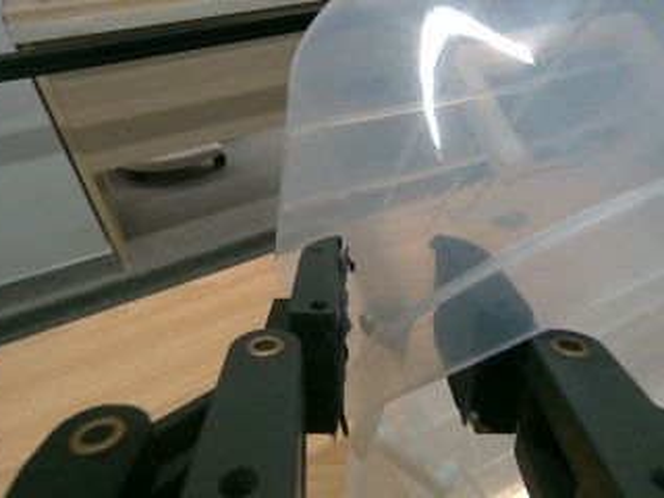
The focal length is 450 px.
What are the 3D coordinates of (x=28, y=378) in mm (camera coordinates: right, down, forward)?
(-255, 109, 381)

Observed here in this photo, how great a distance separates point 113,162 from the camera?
4.184 ft

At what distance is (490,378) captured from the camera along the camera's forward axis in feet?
0.27

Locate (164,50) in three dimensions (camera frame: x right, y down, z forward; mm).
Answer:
(-332, -395, 895)

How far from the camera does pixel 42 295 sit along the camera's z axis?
1344 mm

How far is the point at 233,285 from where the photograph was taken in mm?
458

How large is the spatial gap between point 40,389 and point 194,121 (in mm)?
1074

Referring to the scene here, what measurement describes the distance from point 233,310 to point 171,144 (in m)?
1.03

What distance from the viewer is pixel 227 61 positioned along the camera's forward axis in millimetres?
1269

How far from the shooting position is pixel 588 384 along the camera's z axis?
0.204ft

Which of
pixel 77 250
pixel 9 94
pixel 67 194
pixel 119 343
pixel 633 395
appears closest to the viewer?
pixel 633 395

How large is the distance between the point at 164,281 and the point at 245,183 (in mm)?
582

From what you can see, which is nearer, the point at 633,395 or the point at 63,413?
the point at 633,395

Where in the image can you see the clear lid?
(526, 187)

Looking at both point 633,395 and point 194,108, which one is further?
point 194,108

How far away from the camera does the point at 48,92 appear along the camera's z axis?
1113 mm

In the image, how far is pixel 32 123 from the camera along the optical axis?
43.88 inches
